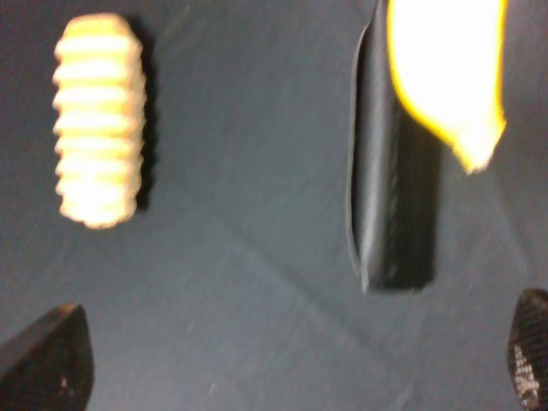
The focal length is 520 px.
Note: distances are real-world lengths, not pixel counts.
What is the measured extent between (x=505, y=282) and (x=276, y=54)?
21.7cm

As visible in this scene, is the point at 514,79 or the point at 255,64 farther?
the point at 255,64

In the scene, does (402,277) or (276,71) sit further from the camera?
(276,71)

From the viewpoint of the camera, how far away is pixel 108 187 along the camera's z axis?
14.66 inches

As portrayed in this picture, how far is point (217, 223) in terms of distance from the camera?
386mm

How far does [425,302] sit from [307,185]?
0.364ft

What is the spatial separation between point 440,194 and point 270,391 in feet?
0.59

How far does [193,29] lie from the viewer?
1.292ft

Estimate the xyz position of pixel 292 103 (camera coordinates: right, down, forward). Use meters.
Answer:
(0.013, -0.071, 0.371)

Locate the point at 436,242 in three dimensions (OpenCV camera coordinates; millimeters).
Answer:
(106, 26, 340)

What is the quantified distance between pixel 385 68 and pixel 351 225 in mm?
92

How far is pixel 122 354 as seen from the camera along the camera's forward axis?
407mm

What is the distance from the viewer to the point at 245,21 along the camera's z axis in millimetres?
382

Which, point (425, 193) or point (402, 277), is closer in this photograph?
point (402, 277)

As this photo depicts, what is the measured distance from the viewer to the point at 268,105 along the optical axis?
37.6cm

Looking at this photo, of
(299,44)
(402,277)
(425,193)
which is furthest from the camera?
(299,44)

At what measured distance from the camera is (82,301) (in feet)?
1.37

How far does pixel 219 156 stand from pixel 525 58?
213mm

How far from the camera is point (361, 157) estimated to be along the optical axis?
30.7 centimetres

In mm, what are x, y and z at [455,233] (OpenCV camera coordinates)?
(117, 20, 338)

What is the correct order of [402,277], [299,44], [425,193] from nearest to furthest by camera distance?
[402,277] < [425,193] < [299,44]

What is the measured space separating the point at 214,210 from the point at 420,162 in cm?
15.3

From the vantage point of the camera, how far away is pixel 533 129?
32.7cm
